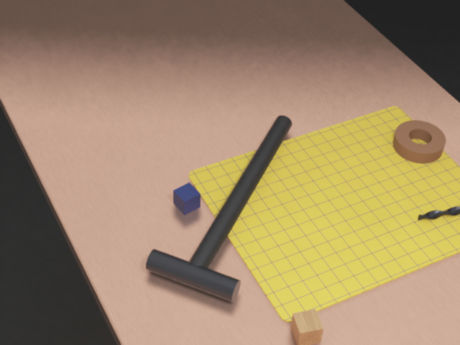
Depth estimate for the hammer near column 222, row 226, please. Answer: approx. 94.7 centimetres
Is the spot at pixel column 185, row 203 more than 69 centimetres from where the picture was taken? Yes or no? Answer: yes
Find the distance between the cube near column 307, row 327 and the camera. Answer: approx. 84.3 centimetres
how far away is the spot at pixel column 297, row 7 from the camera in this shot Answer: approx. 135.1 centimetres
